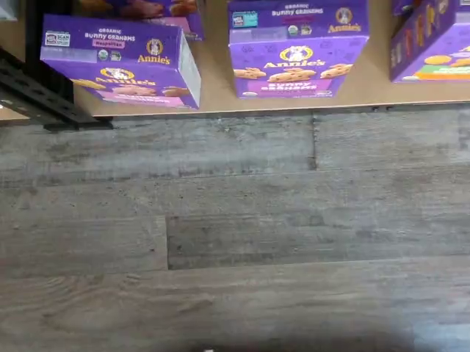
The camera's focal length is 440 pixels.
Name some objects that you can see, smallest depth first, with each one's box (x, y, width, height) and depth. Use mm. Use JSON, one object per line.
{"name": "purple cracker box", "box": [40, 15, 161, 94], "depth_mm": 439}
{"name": "purple cracker box", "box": [229, 0, 140, 98], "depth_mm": 454}
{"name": "purple cracker box", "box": [391, 0, 79, 82], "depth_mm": 485}
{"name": "black metal shelf rack", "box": [0, 0, 112, 131], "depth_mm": 496}

